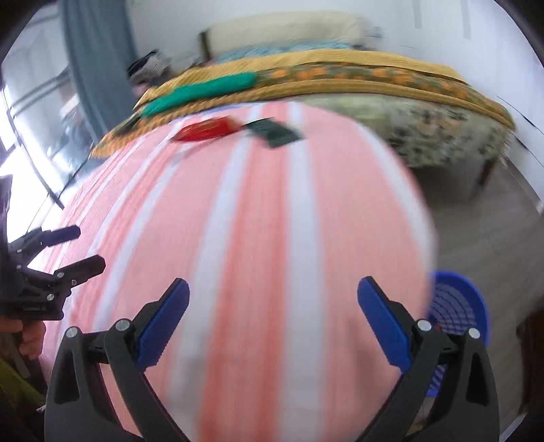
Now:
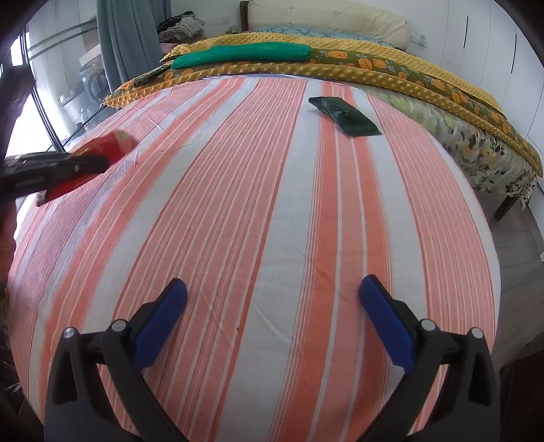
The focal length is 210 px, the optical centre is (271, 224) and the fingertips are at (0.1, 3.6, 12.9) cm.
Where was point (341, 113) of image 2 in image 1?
[267, 132]
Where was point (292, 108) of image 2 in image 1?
[233, 136]
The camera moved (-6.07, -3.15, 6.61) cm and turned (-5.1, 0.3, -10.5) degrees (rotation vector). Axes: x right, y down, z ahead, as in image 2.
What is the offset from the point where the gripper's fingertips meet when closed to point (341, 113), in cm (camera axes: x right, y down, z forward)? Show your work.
In image 1: (267, 132)
Lens distortion: too large to triangulate
Depth ~ 20.8 cm
Right of the camera ~ 8.1 cm
Down from the camera ~ -12.9 cm
Offset = (right, down, depth) - fingertips = (8.1, -12.9, 20.8) - (0.1, 3.6, 12.9) = (8.0, -16.5, 7.9) cm
Between the fingers? no
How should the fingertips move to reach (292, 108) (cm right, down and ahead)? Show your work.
In image 1: (233, 136)
Lens distortion: too large to triangulate
Depth ~ 24.4 cm
Right of the camera ~ 2.8 cm
Down from the camera ~ -15.3 cm
Offset = (right, down, depth) - fingertips = (2.8, -15.3, 24.4) - (0.1, 3.6, 12.9) = (2.7, -18.9, 11.5) cm
Between the fingers? no
